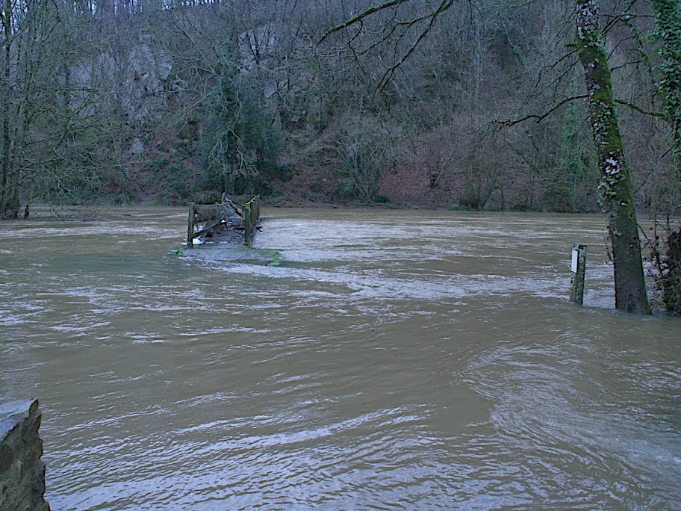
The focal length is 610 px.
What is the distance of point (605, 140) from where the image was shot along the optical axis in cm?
778

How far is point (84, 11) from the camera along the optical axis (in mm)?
21579

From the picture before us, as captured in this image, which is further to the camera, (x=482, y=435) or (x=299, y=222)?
(x=299, y=222)

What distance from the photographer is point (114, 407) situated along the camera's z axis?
14.7 feet

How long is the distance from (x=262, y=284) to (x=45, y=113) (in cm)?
1735

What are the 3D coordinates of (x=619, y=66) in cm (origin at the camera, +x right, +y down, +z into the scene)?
(422, -285, 930)

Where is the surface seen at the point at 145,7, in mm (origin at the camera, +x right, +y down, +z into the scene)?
(-12903, -16400, 40327)

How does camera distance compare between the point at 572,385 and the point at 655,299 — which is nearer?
the point at 572,385

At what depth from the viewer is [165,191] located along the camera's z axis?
39248 mm

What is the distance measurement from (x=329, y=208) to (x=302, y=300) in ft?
92.9

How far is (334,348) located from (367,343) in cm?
40

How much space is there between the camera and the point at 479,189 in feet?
114

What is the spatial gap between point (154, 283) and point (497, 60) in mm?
41078

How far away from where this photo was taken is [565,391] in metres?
5.00

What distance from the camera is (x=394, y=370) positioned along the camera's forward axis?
541cm

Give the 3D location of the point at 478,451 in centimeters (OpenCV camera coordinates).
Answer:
(87, 123, 386)

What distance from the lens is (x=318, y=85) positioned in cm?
743

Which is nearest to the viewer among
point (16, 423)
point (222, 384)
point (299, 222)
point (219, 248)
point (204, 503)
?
point (16, 423)

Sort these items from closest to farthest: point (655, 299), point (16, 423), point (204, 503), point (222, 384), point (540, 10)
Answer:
point (16, 423), point (204, 503), point (222, 384), point (655, 299), point (540, 10)

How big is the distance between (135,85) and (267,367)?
42908 millimetres

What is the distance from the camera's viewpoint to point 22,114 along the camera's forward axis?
2187cm

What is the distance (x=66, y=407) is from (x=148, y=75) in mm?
43835

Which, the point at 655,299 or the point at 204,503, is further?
the point at 655,299
